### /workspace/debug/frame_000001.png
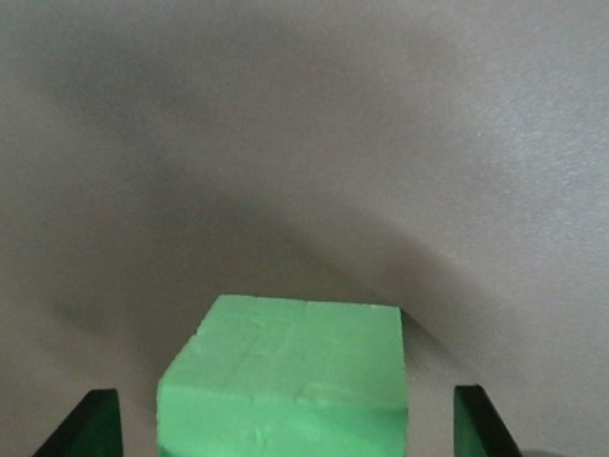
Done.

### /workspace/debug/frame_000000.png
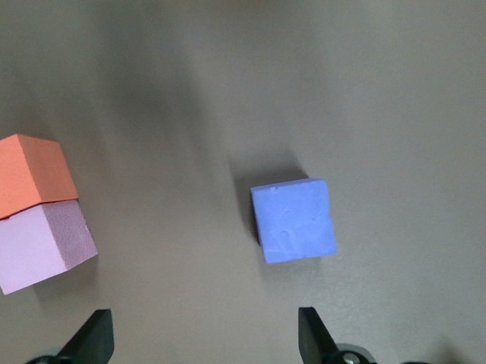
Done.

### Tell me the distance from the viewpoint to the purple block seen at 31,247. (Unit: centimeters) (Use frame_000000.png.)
25.9 centimeters

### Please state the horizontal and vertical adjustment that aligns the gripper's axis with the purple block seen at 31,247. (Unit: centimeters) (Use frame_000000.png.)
left by 15.0 centimeters / up by 0.7 centimeters

